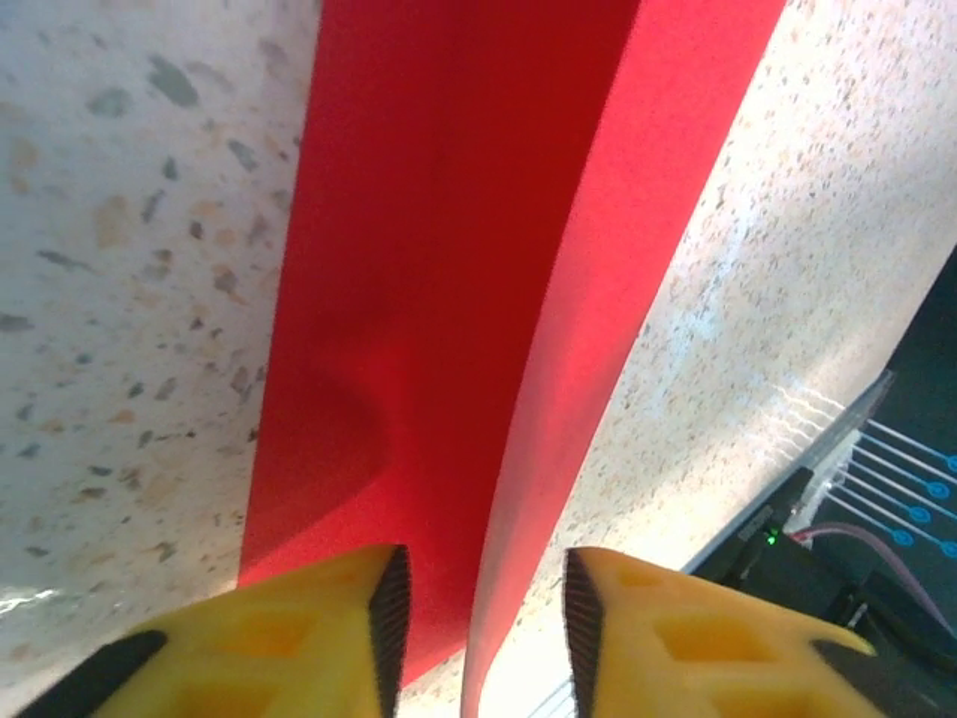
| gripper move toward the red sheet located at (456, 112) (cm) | left 0.4; up 6.7; forward 1.6 |
